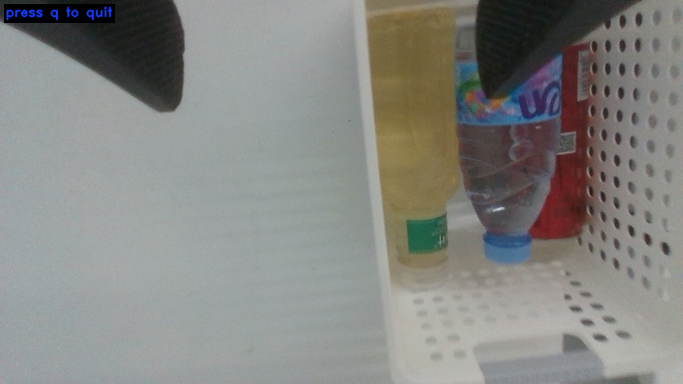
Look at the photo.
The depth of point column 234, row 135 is 400 millimetres.
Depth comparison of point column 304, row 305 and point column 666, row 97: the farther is point column 304, row 305.
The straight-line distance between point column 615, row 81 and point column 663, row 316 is 151 millimetres.
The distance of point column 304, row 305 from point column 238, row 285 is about 64 millimetres.
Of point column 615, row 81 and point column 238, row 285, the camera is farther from point column 238, row 285.
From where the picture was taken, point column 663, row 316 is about 295 millimetres away.
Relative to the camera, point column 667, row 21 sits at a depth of 270 millimetres.
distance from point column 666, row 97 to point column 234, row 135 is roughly 301 millimetres
